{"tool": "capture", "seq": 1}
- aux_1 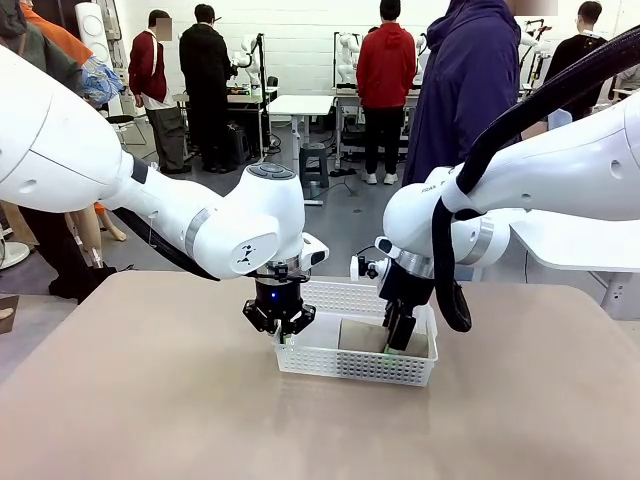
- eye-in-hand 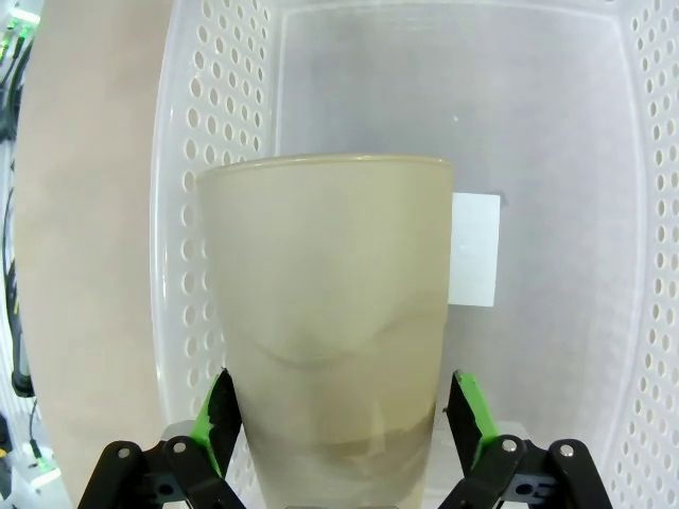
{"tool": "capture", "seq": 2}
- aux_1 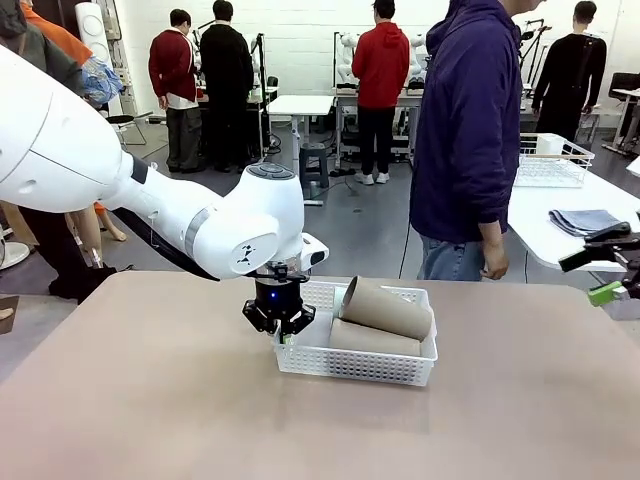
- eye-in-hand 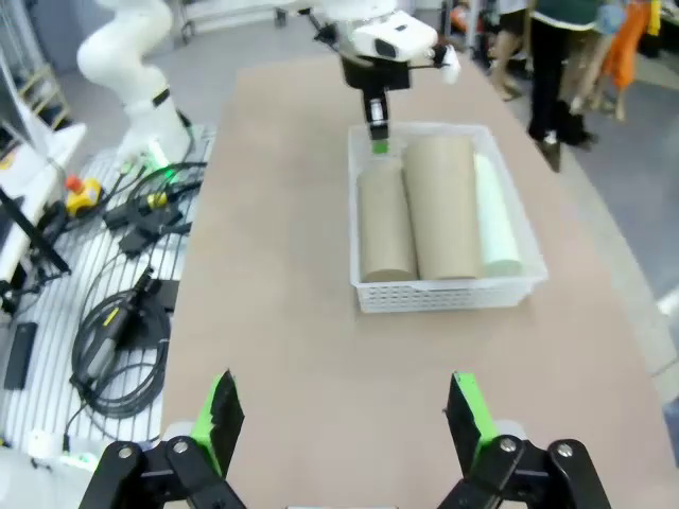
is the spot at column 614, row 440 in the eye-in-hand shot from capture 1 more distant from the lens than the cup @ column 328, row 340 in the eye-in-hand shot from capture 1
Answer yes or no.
yes

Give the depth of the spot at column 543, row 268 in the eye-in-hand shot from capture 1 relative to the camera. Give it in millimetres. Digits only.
159

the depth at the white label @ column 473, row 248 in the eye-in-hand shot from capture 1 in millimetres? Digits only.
166

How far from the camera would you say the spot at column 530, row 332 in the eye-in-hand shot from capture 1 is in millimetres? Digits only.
163

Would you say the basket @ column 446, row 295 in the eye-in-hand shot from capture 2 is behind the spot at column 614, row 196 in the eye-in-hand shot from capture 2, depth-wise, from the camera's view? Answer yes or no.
no

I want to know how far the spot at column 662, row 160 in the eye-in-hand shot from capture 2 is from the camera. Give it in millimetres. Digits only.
1887

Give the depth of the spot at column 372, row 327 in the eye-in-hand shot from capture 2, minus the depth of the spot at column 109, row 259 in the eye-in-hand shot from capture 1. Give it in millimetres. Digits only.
222

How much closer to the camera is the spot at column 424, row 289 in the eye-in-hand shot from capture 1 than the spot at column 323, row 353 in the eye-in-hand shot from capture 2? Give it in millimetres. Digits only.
321

